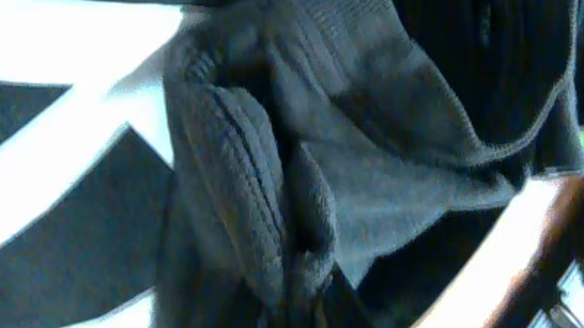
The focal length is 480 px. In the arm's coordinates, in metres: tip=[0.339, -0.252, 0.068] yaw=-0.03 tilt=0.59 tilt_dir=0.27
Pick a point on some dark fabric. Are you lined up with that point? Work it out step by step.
Dark fabric: pixel (320, 120)
Going straight down, the gripper lands at: (170, 154)
Offset right in the image ≈ 0.039 m
Offset up in the image ≈ 0.015 m
Image right, in the arm's axes = (cos(yaw), sin(yaw)) = (cos(-0.03), sin(-0.03)) = (1.000, -0.030)
Image up, in the arm's axes = (-sin(yaw), cos(yaw)) = (0.030, 1.000)
Move = offset right · image right + offset up · image up = 0.039 · (1.000, -0.030) + 0.015 · (0.030, 1.000) = (0.039, 0.014) m
Target = tip + move = (0.339, -0.252) + (0.039, 0.014) = (0.378, -0.238) m
Length of the move = √(0.039² + 0.014²) = 0.041 m
Lined up (within 0.02 m)? 0.041 ≥ 0.02, so no
